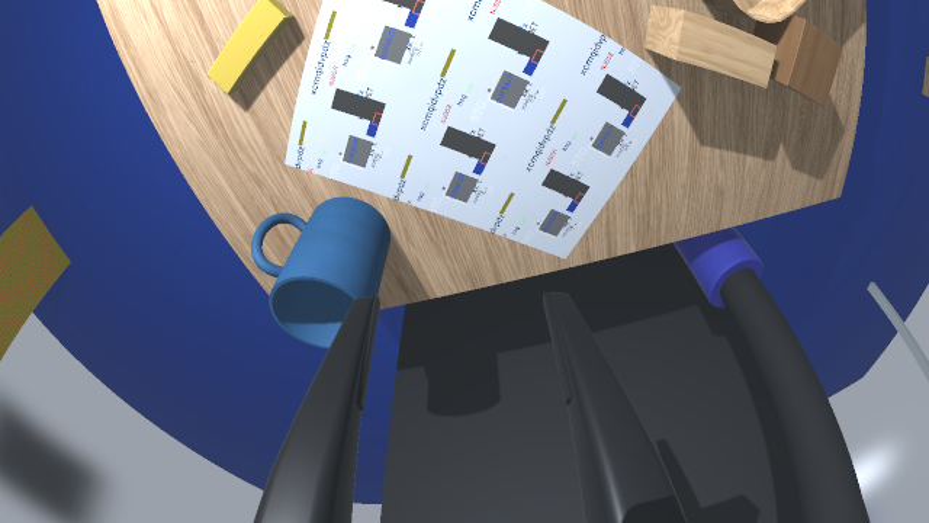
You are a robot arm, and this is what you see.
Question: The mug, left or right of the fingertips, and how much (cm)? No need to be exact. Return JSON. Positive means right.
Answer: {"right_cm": -10}

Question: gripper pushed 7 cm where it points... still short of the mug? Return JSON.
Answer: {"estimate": true}

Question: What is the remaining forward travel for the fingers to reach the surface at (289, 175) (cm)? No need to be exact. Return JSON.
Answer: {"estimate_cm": 22}

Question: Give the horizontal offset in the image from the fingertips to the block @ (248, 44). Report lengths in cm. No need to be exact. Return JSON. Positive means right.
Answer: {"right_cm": -16}

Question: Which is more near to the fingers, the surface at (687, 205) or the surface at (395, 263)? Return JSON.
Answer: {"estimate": "surface at (395, 263)"}

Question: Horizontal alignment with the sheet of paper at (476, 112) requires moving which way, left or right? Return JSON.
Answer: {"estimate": "right"}

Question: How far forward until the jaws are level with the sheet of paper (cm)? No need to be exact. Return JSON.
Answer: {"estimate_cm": 21}

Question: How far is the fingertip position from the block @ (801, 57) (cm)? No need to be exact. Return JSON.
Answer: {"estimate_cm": 32}

